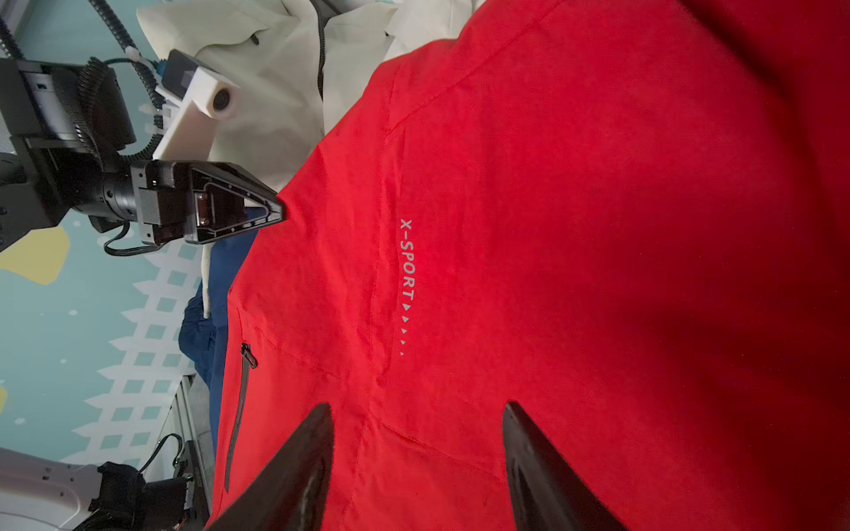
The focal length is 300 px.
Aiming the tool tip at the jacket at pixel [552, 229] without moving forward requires six centimetres to the right and three centimetres up.
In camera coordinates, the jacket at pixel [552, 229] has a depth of fourteen centimetres.
